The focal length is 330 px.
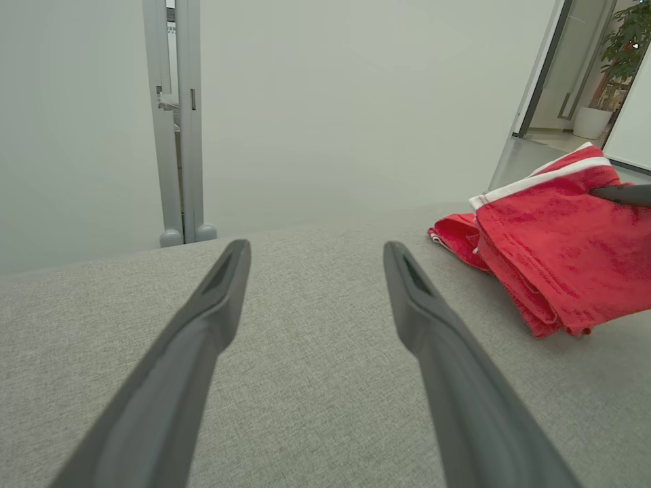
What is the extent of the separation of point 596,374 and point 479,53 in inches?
33.01

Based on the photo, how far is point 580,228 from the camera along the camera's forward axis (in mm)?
307

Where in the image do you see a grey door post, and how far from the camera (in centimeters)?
(192,145), 58.6 centimeters

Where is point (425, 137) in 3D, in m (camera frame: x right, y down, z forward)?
(0.267, -0.284, 0.885)

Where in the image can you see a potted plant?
(618, 60)

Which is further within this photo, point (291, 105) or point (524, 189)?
point (291, 105)

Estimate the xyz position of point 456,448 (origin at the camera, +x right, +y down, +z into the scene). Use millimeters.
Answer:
(24, 37, 61)

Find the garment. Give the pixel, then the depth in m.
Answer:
(578, 257), 0.298 m

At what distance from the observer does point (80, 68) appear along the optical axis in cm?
44.5

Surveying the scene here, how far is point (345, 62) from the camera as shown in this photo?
0.663 meters

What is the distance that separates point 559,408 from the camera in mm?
245

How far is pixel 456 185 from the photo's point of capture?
3.473 ft

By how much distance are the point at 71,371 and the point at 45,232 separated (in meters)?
0.453

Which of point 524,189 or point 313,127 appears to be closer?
point 524,189

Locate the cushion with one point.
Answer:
(306, 407)

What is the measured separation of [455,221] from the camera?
0.411 m

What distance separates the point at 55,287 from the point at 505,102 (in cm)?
115.1

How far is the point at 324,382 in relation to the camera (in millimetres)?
228

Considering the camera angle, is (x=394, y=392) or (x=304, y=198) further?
(x=304, y=198)

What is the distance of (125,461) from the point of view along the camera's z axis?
49mm

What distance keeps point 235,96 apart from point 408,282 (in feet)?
1.957
